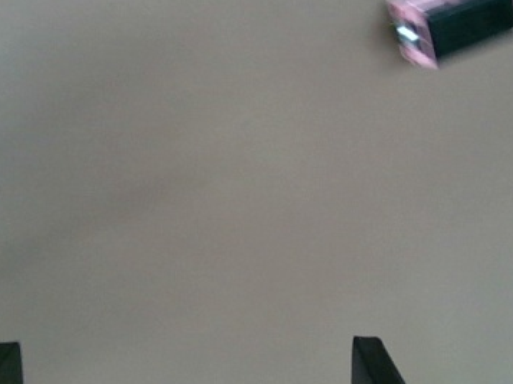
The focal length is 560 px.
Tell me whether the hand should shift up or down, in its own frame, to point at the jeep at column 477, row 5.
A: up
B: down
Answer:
A
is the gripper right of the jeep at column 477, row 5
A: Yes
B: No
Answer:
B
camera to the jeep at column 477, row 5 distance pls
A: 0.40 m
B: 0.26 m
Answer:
A
